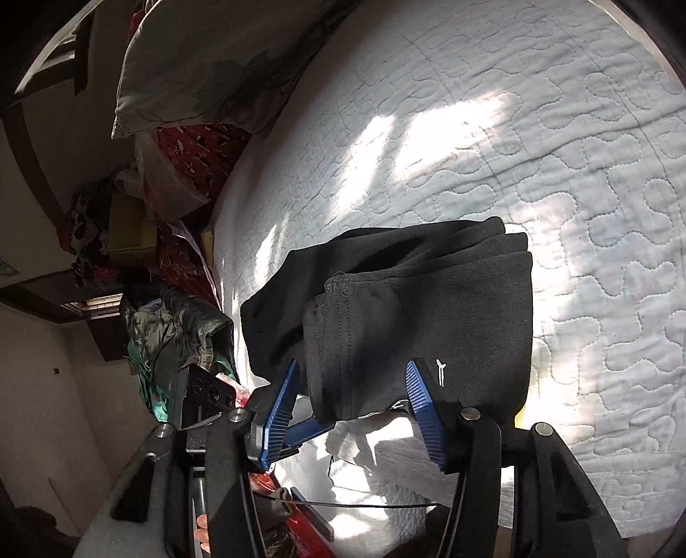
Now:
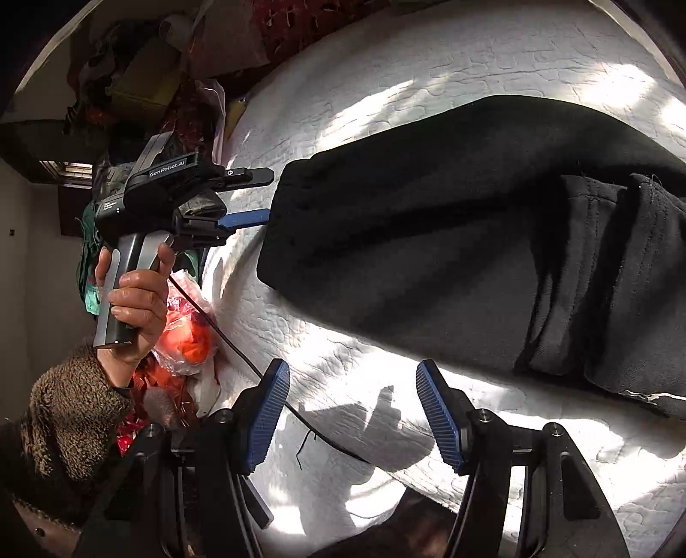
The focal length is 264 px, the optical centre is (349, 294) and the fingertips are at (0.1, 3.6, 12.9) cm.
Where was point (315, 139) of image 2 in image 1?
[253, 275]
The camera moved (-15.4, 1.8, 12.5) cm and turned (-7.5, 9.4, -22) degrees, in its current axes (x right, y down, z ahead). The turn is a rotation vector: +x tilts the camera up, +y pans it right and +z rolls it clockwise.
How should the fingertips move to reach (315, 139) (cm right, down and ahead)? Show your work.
Same point in image 1: (253, 275)
Lens distortion: noticeable, but triangulation still works here
Corrected for the turn = (253, 275) rotated by (7.5, -9.4, 22) degrees = (221, 190)
Parallax in x = 221 - 315 = -94 px
Pixels from centre = 221 - 349 = -128 px
Depth = (focal length × move right - pixels from centre × move ahead) / parallax = (264 × (-15.4) - (-128) × 12.5) / (-94) = (-4065.6 - (-1600)) / (-94) = -2465.6 / (-94) = 26.2 cm
Right of the camera ≈ -3.9 cm
Down from the camera ≈ -17.6 cm
From the fingertips = (right, down, depth) - fingertips = (-3.9, -17.6, 26.2) - (0.1, 3.6, 12.9) = (-4.0, -21.2, 13.3) cm
Would closing now pinch that exact spot? no
